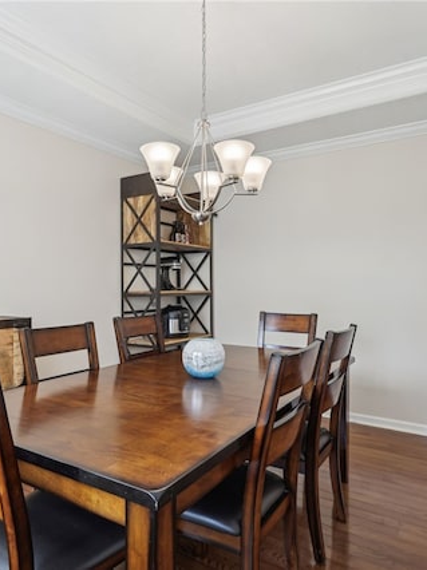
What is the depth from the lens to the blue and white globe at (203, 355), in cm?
178.2
